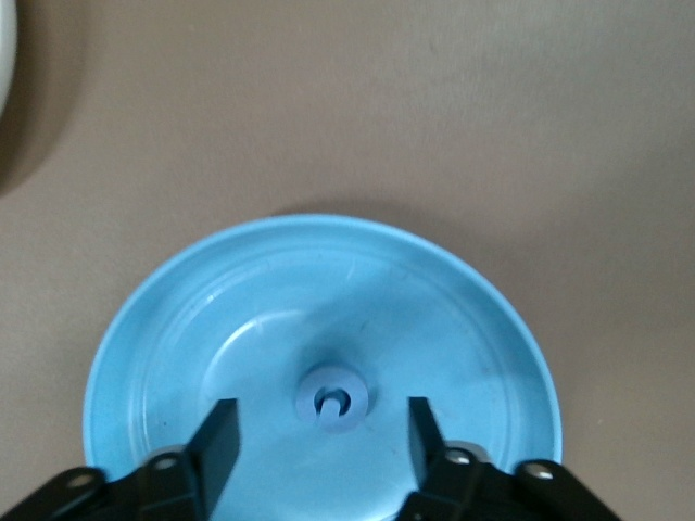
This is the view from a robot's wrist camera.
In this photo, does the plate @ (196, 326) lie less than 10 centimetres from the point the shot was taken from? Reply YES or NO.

NO.

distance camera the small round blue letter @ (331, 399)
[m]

Roughly 0.186 metres from the viewpoint.

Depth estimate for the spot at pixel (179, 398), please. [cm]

Depth: 18.8 centimetres.

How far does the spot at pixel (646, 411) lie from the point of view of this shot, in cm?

It's 19.3 centimetres away.

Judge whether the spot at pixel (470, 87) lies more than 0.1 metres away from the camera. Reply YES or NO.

YES.

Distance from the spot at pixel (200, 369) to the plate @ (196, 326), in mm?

~21 millimetres

